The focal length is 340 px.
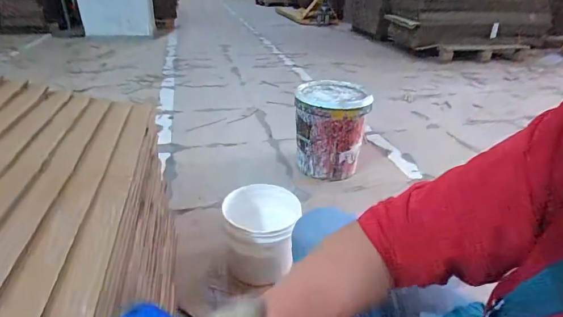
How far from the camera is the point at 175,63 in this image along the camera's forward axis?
2.563 meters

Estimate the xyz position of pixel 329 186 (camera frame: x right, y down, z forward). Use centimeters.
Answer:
(18.7, 10.7, 131.9)

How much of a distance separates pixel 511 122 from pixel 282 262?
1.872 meters

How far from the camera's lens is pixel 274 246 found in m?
0.839

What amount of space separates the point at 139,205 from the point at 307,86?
100.9 cm

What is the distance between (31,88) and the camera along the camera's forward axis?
0.624 meters

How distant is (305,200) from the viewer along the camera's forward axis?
1.255 m

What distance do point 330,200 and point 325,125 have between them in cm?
27.8

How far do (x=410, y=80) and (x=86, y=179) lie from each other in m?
2.553

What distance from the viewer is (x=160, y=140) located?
5.181 feet

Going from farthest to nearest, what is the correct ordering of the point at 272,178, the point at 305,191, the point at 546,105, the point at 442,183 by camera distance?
1. the point at 546,105
2. the point at 272,178
3. the point at 305,191
4. the point at 442,183

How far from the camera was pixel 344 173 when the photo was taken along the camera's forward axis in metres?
1.363

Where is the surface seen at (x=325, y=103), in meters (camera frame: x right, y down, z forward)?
(0.160, -0.202, 1.235)

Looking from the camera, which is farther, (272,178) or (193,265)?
(272,178)

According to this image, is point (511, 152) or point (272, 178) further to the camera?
point (272, 178)

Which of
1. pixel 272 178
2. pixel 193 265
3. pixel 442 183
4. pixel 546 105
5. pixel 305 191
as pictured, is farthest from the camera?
pixel 546 105

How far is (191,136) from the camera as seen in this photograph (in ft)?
5.310

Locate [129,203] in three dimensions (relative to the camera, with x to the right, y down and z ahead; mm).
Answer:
(-215, 64, 479)

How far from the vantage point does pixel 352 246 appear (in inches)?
12.66

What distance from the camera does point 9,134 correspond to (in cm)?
51.2

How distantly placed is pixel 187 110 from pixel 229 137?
1.416ft

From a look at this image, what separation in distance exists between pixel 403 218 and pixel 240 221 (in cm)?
55.6

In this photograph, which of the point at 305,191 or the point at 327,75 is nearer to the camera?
the point at 305,191
